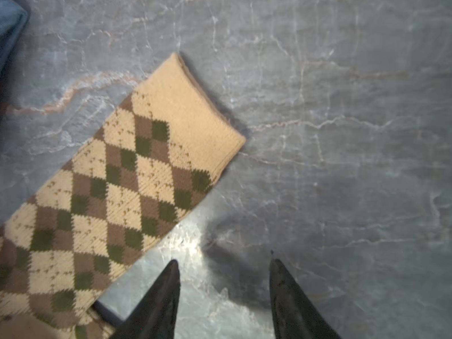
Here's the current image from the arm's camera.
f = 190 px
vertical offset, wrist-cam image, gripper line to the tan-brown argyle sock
Down: 0.036 m.

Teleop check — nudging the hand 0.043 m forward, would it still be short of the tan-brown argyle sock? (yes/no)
No.

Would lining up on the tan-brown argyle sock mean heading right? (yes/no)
No.

